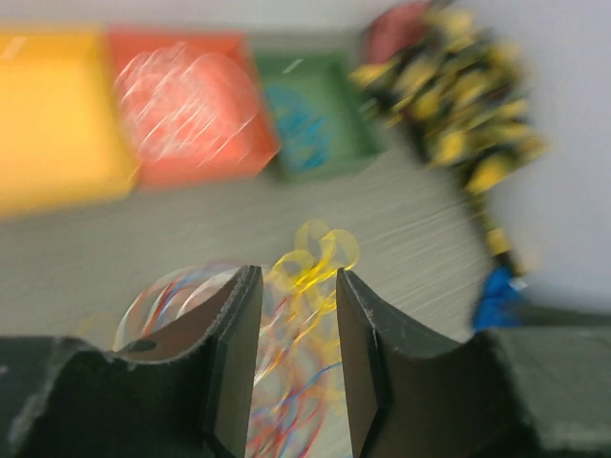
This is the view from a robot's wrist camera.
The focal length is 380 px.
- Along the viewing direction, how far away is the point at 333,52? Say it as you would aloud.
- Six hundred twenty-four millimetres
- Which of the point at 243,307 and the point at 31,320 is at the greater distance from the camera?
- The point at 31,320
- Seen from the camera, which is farther off, the point at 387,306 or the point at 579,149?
- The point at 579,149
- How far into the scene is the point at 377,207, counting from the camera? Say it as you would aloud.
- Six hundred forty-nine millimetres
- Need depth of the point at 232,70 from the camera. Say it as you would aloud.
- Five hundred sixty-eight millimetres
